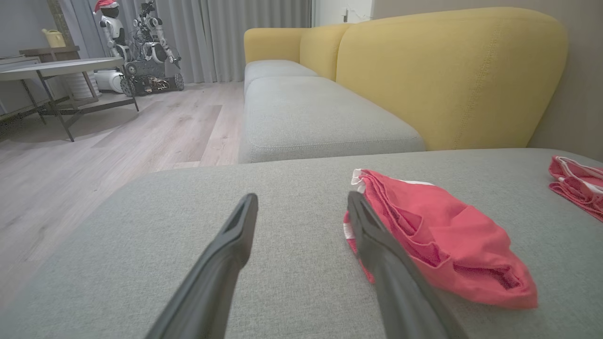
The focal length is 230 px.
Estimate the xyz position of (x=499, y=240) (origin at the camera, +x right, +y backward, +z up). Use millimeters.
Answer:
(176, -199, -55)

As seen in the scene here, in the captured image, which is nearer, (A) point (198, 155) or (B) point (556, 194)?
(B) point (556, 194)

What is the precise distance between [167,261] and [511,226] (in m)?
0.423

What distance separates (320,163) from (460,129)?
474 mm

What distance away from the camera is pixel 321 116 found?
28.90 inches

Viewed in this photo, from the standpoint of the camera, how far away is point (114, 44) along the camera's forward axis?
8.614ft

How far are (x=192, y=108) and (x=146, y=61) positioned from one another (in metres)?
1.181

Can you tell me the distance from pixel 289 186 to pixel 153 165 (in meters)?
1.154

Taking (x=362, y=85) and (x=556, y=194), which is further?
(x=362, y=85)

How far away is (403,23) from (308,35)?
1529mm

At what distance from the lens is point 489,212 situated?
0.308 m

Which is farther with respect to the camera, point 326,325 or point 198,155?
point 198,155

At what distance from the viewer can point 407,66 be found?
2.693 ft

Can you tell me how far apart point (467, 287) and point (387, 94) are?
0.928 meters

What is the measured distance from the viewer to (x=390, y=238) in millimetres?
77

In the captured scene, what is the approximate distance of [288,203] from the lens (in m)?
0.332

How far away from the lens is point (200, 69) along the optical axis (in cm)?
328.3

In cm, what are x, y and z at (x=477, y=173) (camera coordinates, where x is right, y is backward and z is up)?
(31.1, -39.9, 1.0)

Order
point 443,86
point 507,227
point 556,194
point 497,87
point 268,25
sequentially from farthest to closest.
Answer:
point 268,25
point 443,86
point 497,87
point 556,194
point 507,227

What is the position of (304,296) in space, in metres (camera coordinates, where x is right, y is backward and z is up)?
(0.002, -0.217, -0.111)

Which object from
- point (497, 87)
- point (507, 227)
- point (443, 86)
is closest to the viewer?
point (507, 227)

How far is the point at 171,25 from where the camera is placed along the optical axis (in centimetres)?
295.0

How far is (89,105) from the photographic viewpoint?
7.522 ft
